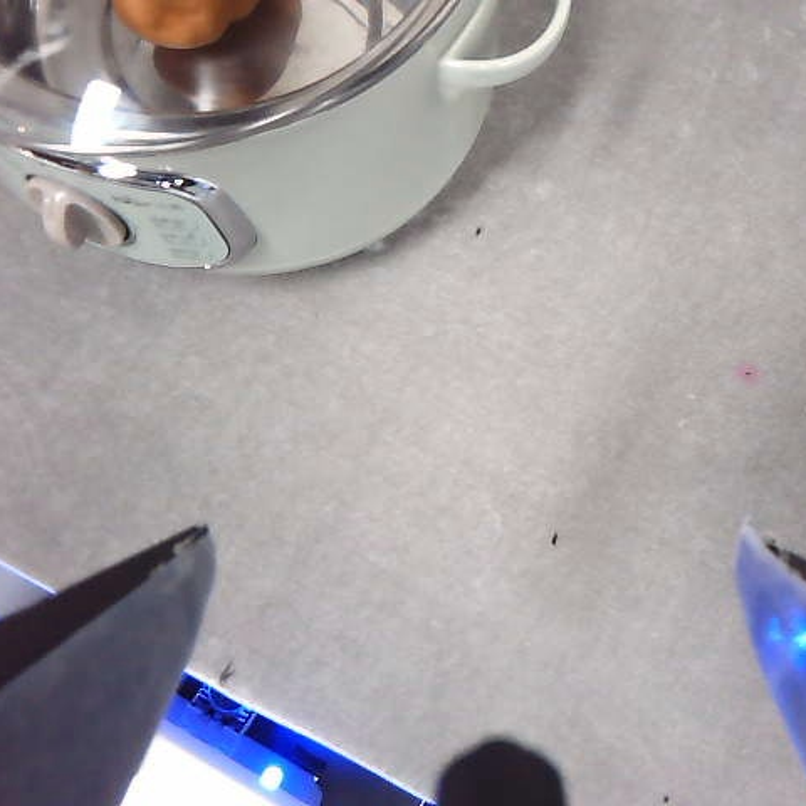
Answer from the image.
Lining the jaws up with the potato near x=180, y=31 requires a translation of 5.3 inches to the left and 4.1 inches up.
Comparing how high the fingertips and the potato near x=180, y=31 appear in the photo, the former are lower.
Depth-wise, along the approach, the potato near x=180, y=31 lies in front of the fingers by 10.0 inches.
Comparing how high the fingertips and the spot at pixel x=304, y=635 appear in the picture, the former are higher.
